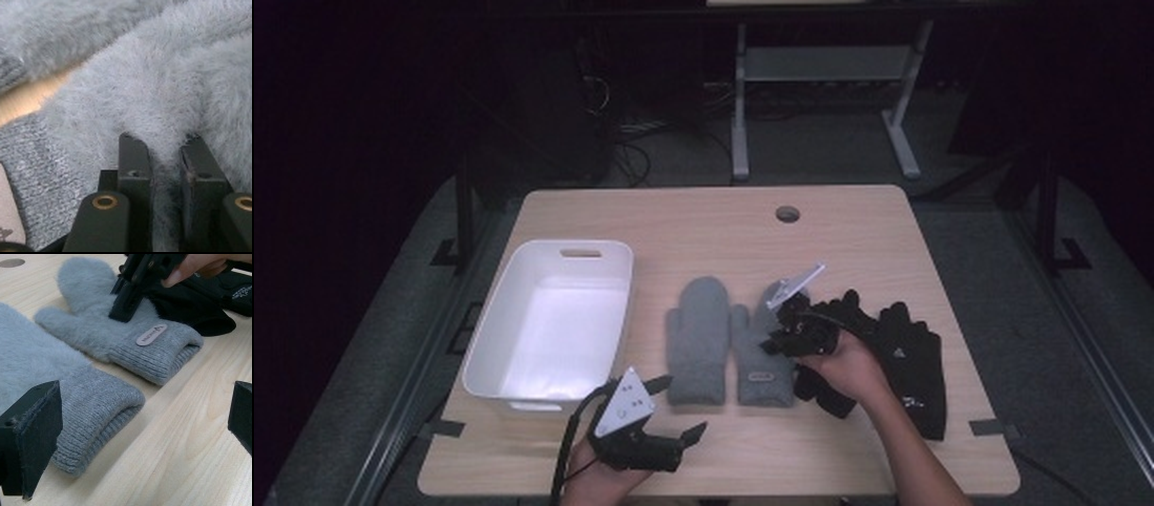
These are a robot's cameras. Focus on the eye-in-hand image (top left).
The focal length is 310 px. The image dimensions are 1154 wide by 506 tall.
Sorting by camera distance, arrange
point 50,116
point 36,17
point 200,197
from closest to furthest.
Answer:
1. point 200,197
2. point 50,116
3. point 36,17

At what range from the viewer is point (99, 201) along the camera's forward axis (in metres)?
0.069

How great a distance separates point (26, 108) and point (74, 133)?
6.4 cm

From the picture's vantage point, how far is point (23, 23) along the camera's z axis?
131mm

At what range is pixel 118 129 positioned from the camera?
3.57 inches

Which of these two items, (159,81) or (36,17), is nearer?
(159,81)

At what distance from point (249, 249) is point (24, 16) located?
0.403 feet

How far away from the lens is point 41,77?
0.139 m

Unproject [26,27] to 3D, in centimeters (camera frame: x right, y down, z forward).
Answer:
(-4.2, -4.2, 13.1)

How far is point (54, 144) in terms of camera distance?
0.096m

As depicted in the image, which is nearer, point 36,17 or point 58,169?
point 58,169

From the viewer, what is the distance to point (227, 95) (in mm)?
87

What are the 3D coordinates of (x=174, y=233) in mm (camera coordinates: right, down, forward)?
(13, 29, 83)

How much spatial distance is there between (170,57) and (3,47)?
0.074m

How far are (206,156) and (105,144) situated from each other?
0.029m

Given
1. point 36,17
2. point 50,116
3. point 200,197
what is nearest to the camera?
point 200,197

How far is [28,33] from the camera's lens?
13.0cm

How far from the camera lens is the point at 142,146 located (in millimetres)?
85

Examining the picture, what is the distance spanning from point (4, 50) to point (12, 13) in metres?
0.017

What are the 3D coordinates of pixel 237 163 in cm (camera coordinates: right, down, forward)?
(3.0, 1.0, 8.2)

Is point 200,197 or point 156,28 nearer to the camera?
point 200,197

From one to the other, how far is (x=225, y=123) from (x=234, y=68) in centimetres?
1.8

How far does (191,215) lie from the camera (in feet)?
0.244
